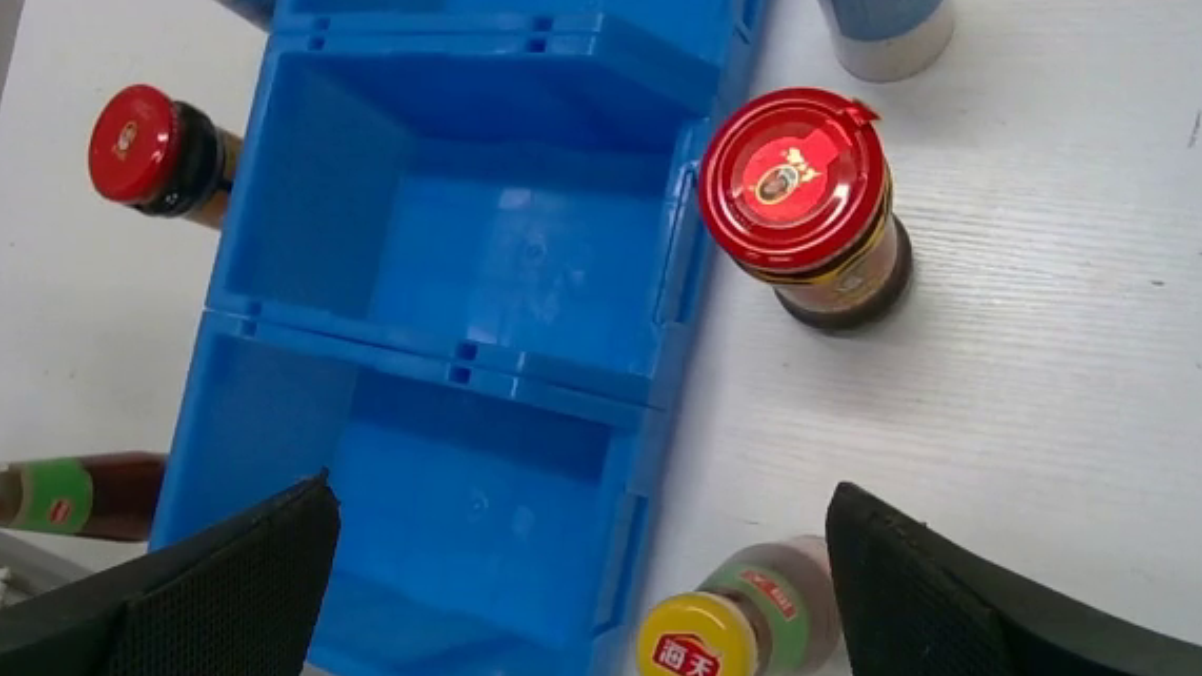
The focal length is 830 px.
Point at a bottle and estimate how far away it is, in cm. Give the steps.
Location: (74, 495)
Endpoints: (53, 460), (53, 533)
Size in pixels = 533 − 460 = 73 px
Actual size ≈ 3.9 cm
Distance = focal length × actual size ÷ size in pixels = 830 × 3.9 ÷ 73 = 44.3 cm
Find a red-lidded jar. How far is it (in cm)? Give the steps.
Location: (794, 190)
Endpoints: (715, 236), (892, 189)
Size in pixels = √((892 − 715)² + (236 − 189)²) = 183 px
Actual size ≈ 6.2 cm
Distance = focal length × actual size ÷ size in pixels = 830 × 6.2 ÷ 183 = 28.1 cm
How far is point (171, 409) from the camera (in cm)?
60.0
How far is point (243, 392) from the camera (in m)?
0.453
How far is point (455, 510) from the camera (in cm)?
48.7
